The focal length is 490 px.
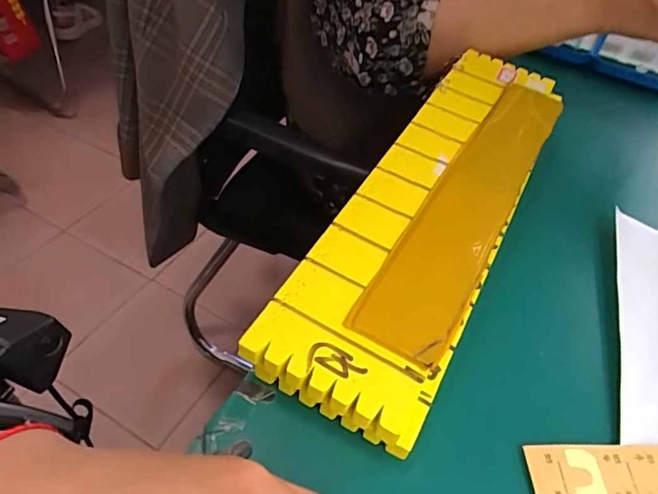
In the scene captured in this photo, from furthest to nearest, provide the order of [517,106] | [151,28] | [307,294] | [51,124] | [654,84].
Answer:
[51,124]
[151,28]
[654,84]
[517,106]
[307,294]

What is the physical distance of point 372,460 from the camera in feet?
0.739

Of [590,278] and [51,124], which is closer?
[590,278]

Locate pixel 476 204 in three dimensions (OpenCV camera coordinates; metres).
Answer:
(0.087, -0.025, 0.292)

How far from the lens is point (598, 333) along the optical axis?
0.271m

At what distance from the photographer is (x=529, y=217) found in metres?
0.333

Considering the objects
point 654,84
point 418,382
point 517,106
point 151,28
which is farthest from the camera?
point 151,28

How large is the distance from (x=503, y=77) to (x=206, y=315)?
928 millimetres

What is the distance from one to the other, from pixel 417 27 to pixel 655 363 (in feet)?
1.090

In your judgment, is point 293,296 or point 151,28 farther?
point 151,28

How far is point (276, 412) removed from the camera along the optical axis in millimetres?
233

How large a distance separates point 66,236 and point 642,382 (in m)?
1.402

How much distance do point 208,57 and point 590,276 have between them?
46.4cm

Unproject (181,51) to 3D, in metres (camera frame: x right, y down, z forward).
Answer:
(-0.174, -0.229, 0.578)

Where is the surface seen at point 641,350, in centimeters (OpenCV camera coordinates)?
(16.9, 5.6, 26.6)

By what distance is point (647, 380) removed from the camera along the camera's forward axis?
0.255 meters

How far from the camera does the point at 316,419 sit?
0.763ft

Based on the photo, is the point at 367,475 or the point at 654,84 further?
the point at 654,84

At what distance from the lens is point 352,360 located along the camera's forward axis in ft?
0.733

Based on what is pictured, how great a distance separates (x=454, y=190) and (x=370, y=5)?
0.858 ft

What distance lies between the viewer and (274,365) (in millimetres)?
220

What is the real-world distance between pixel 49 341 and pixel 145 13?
443 millimetres

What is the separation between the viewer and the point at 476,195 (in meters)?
0.297
